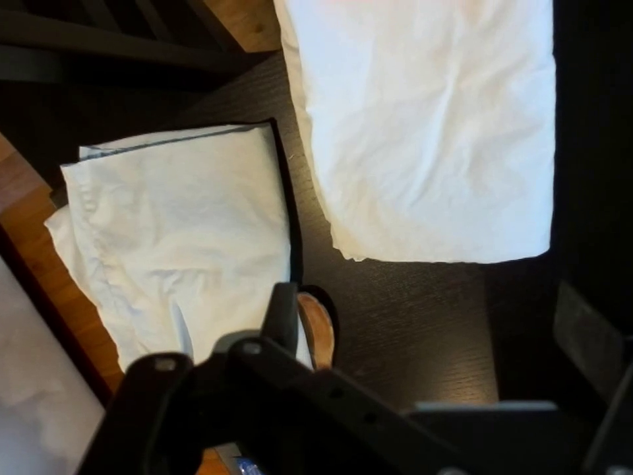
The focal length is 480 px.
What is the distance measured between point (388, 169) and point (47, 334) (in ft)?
5.691

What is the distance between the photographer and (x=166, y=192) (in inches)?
18.63

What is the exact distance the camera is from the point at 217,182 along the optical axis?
0.453 metres

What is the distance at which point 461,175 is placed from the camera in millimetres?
345

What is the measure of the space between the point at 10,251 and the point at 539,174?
1.865m

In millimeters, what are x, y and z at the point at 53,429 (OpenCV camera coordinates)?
(-867, 636, 1639)

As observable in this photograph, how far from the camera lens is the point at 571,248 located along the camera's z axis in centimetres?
38.8

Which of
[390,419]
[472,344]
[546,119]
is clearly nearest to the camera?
[390,419]

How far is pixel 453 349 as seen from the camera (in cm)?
46.8

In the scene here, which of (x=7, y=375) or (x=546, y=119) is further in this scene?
(x=7, y=375)

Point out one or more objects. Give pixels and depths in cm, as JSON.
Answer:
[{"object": "white cloth", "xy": [434, 138], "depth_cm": 34.3}]

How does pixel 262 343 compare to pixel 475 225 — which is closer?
pixel 262 343

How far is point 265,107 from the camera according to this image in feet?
1.413

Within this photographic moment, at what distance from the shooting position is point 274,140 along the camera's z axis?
0.437 meters

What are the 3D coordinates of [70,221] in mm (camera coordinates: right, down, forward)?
(-264, -17, 533)

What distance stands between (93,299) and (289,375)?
510 mm

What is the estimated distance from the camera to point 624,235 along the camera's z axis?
0.370m

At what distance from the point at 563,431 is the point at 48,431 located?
1889mm
